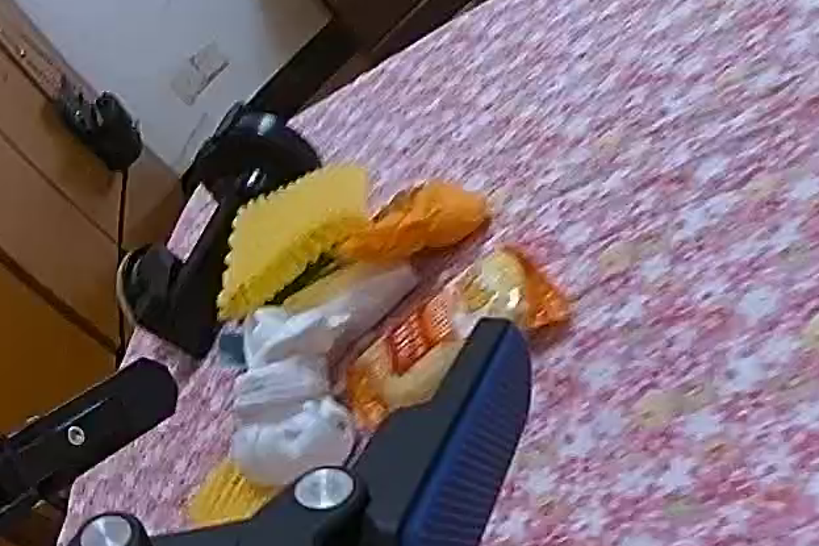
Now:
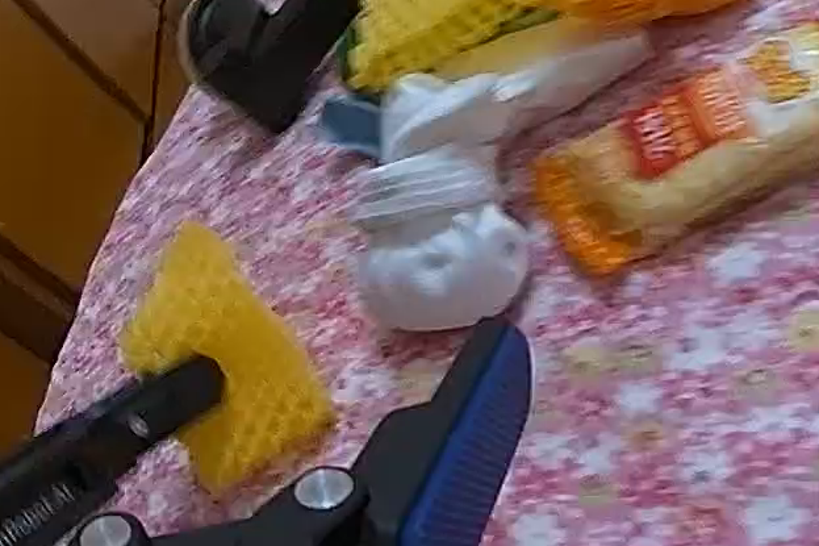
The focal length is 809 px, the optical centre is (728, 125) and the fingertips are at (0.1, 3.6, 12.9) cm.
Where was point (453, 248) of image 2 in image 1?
[303, 425]
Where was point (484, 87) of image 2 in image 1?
[319, 316]
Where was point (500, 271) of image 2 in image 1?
[336, 440]
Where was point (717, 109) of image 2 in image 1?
[437, 322]
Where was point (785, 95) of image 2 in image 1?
[475, 307]
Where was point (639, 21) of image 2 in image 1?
[401, 257]
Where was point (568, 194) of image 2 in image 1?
[365, 388]
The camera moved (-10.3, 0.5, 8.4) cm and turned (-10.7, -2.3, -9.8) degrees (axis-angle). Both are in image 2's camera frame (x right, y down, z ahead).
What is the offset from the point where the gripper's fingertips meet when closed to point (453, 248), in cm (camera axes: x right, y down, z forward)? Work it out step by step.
Match in image 1: (303, 425)
Lens distortion: too large to triangulate
Depth ≈ 21.2 cm
Right of the camera ≈ -7.6 cm
Down from the camera ≈ 3.4 cm
From the fingertips = (right, down, depth) - fingertips = (-7.6, 3.4, 21.2) - (0.1, 3.6, 12.9) = (-7.7, -0.2, 8.3) cm
Between the fingers? no
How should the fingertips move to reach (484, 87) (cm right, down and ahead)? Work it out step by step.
Match in image 1: (319, 316)
Lens distortion: too large to triangulate
Depth ≈ 22.8 cm
Right of the camera ≈ -7.1 cm
Down from the camera ≈ -1.1 cm
From the fingertips = (right, down, depth) - fingertips = (-7.1, -1.1, 22.8) - (0.1, 3.6, 12.9) = (-7.2, -4.7, 9.9) cm
Between the fingers? no
